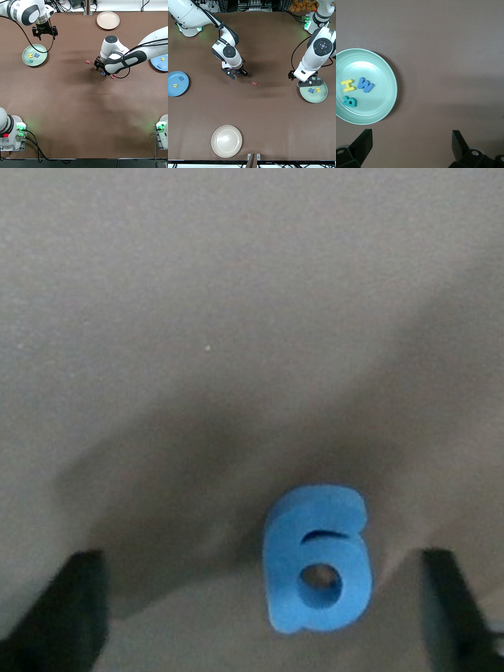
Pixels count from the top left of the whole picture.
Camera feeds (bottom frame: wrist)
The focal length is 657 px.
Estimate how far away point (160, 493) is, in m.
0.147
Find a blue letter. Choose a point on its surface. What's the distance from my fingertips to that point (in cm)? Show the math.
Where the fingertips would meet: pixel (263, 570), depth ≈ 16.4 cm
Blue letter: pixel (318, 557), depth ≈ 14.3 cm
Ahead = object depth − fingertip depth = 14.3 − 16.4 = -2.1 cm
Right of the fingertips ≈ 1.4 cm
Down from the fingertips ≈ -1.0 cm
Total distance = √(ahead² + right² + down²) = √((-2.1)² + 1.4² + (-1.0)²) = 2.7 cm
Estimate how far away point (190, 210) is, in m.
0.132
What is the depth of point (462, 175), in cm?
13.1
